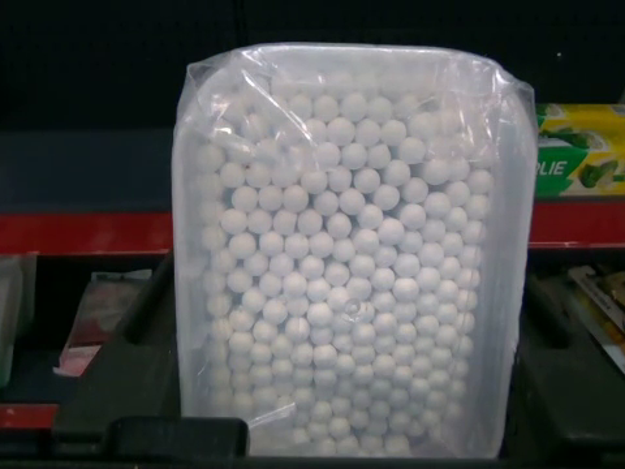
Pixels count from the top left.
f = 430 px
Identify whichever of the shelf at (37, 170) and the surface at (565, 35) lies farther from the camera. Looks like the surface at (565, 35).
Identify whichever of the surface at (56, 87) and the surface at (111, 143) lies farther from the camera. Looks like the surface at (56, 87).
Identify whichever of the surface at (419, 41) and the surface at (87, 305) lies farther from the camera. Looks like the surface at (87, 305).
